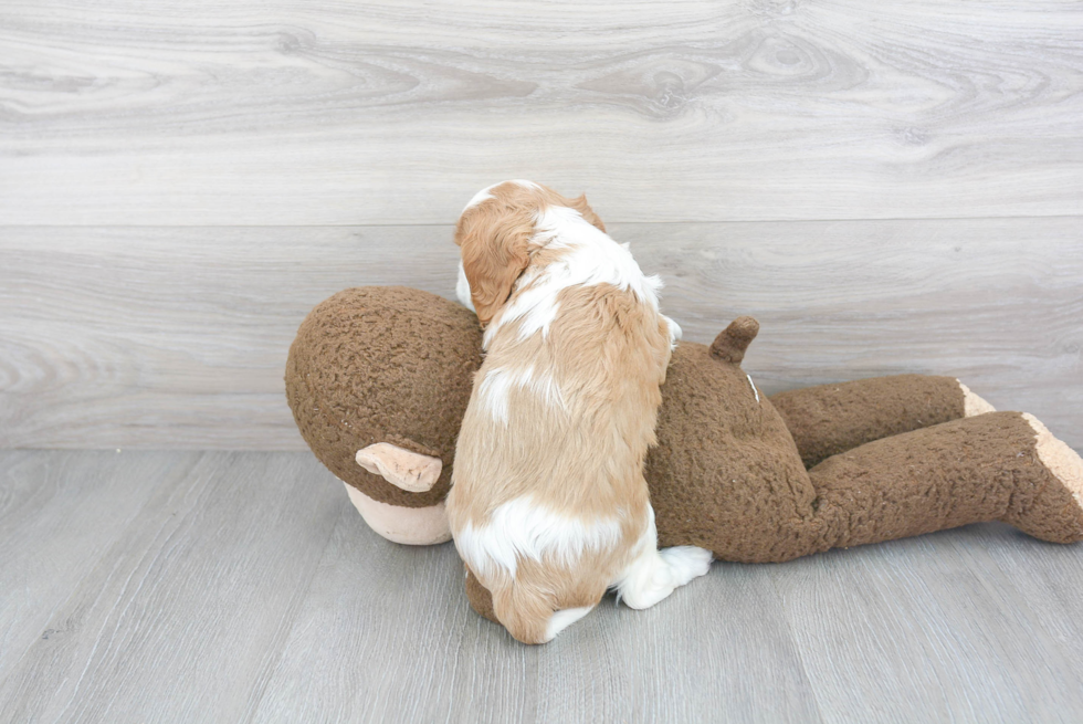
Along the viewing direction, how far away is the puppy at (560, 413), in cm? -> 60.8 centimetres
distance the puppy at (560, 413) and the spot at (1051, 543)
[cm] -> 41.9 centimetres
How far would I have to move to get from the spot at (967, 34) to the spot at (1011, 501) in a straight line, in cm? -> 36.4 centimetres
I'd like the distance from the camera to the spot at (1051, 543). [cm] -> 73.0 centimetres
Looking at this photo, what's the depth of the spot at (602, 164), in cm? -> 76.9 centimetres
How far does the spot at (1011, 501) lie from the point of view of this shot, in cm? -> 70.4 centimetres
